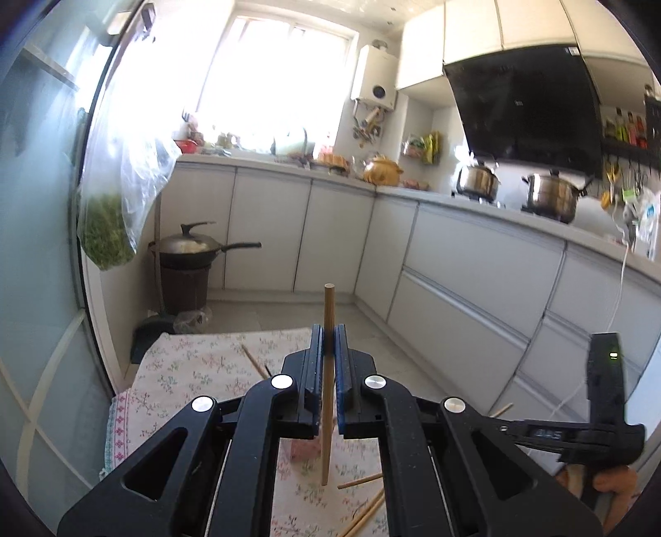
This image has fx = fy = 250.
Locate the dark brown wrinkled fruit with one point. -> I don't see a dark brown wrinkled fruit.
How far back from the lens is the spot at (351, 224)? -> Roughly 145.9 cm from the viewpoint.
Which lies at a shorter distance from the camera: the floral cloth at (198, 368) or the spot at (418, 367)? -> the floral cloth at (198, 368)
